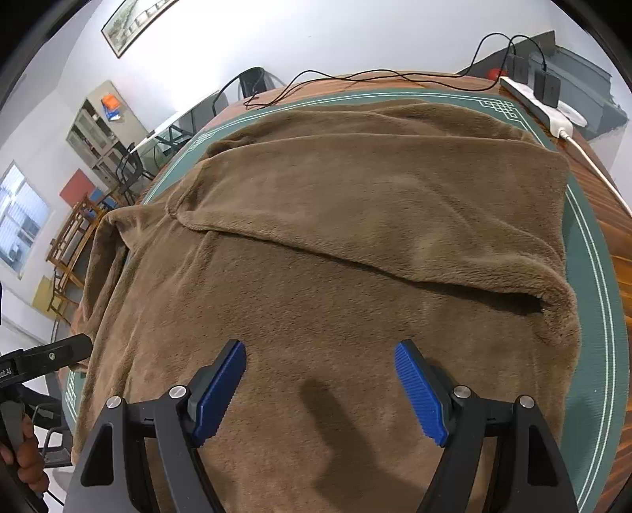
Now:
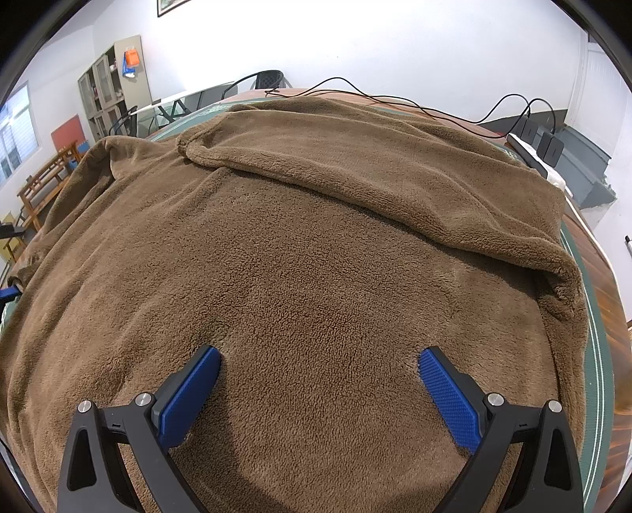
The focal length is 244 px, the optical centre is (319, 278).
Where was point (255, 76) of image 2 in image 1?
[238, 79]
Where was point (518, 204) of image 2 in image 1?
[506, 194]
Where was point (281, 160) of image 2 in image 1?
[251, 220]
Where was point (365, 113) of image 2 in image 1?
[333, 115]
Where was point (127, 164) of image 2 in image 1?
[135, 234]
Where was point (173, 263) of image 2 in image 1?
[193, 340]
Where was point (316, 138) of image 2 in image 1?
[284, 172]
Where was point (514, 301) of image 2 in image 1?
[493, 327]
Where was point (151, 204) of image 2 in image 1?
[164, 279]
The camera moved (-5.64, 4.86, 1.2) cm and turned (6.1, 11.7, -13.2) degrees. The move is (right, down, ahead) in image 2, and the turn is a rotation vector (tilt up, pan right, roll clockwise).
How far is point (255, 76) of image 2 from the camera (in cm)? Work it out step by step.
In image 1: (238, 79)
Lens distortion: too large to triangulate
Estimated depth ~ 153.6 cm
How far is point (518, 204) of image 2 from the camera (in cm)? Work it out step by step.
In image 1: (506, 194)
Lens distortion: too large to triangulate
Estimated depth ~ 15.3 cm
